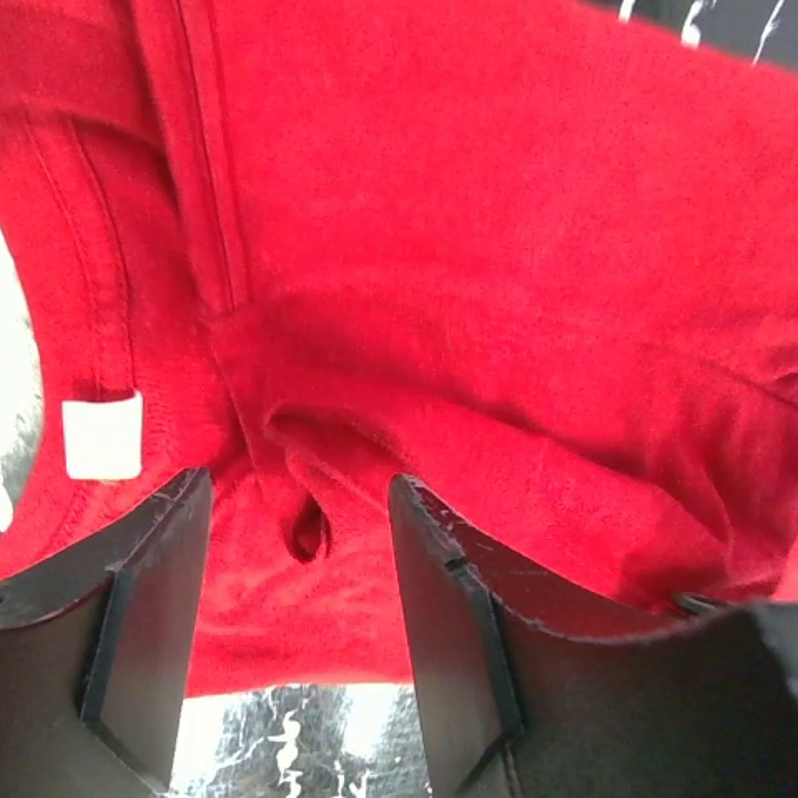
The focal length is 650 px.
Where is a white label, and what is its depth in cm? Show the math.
Location: (103, 431)
Edge pixels: (65, 437), (140, 437)
Size in the image = 140 - 65 = 75 px
True size ≈ 2.0 cm
Depth = focal length · true size / size in the image = 650 · 2.0 / 75 = 17.3 cm
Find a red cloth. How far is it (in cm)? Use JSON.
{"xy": [499, 250], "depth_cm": 18.8}
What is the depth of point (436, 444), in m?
0.199
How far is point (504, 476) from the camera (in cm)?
21.0
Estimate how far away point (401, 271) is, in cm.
18.4
